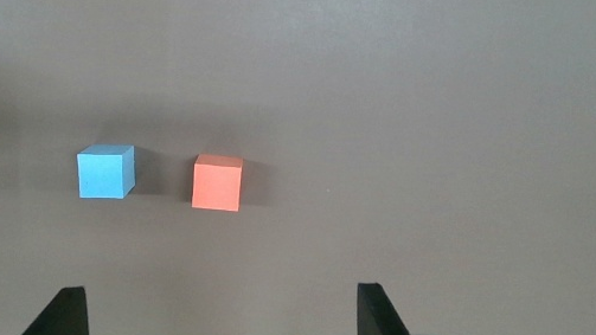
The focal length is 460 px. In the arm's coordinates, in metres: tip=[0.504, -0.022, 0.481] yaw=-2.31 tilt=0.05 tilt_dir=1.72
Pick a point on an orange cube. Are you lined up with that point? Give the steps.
Orange cube: pixel (217, 172)
Spot straight below the gripper: (251, 116)
Offset right in the image: about -0.044 m
Offset up in the image: about -0.065 m
Image right, in the arm's axes = (cos(yaw), sin(yaw)) = (cos(-2.31), sin(-2.31)) = (-0.674, -0.739)
Image up, in the arm's axes = (-sin(yaw), cos(yaw)) = (0.739, -0.674)
Move = offset right * image right + offset up * image up = -0.044 * (-0.674, -0.739) + (-0.065) * (0.739, -0.674) = (-0.018, 0.076) m
New position = tip + move = (0.504, -0.022) + (-0.018, 0.076) = (0.486, 0.054) m
Length of the move = sqrt((-0.018)^2 + 0.076^2) = 0.078 m
Lined up (within 0.02 m)? 0.078 >= 0.02, so no
